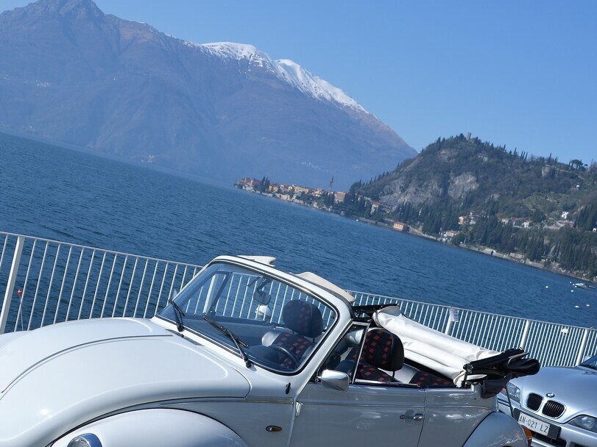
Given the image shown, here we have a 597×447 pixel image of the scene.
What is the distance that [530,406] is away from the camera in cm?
831

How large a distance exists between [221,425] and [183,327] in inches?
42.6

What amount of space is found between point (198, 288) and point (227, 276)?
9.1 inches

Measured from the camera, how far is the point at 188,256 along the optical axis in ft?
122

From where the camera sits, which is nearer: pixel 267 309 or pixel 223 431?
pixel 223 431

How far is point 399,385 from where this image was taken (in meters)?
4.75

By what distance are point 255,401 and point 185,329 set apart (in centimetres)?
95

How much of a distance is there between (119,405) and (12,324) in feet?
40.4

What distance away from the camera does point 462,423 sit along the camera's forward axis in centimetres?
518

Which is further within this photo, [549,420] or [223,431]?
[549,420]

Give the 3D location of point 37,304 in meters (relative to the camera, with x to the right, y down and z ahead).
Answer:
(-6.45, 2.03, 18.06)

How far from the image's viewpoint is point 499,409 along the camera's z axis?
5.69 m

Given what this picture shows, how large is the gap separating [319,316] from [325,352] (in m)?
0.31

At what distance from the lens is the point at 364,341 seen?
4667 millimetres

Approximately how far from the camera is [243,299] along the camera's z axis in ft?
16.5

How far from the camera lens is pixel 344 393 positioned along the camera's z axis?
4.39 meters

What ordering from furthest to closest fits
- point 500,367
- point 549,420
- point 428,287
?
point 428,287 → point 549,420 → point 500,367

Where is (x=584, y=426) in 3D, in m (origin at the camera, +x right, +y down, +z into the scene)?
(3.14, 2.23, 7.80)

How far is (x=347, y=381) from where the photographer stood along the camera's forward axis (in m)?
4.23

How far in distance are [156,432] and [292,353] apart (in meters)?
1.13

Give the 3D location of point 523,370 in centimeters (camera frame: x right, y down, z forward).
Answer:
(181, 119, 575)

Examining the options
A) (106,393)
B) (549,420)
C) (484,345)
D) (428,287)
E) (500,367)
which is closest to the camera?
(106,393)

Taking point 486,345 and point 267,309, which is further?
point 486,345
